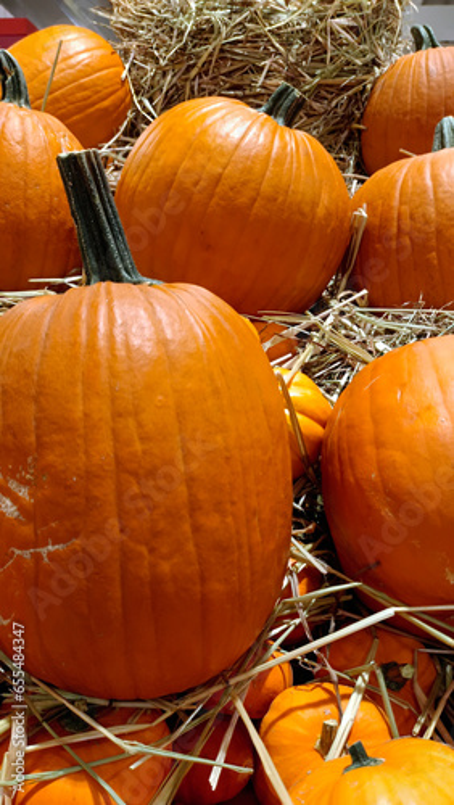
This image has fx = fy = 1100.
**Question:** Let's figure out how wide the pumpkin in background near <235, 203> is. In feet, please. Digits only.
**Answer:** 0.9

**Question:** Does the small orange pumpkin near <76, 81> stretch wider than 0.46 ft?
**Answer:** Yes.

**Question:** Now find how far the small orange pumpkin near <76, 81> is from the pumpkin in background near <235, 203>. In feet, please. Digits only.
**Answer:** 1.7

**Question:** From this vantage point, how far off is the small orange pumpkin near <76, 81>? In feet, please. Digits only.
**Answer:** 5.2

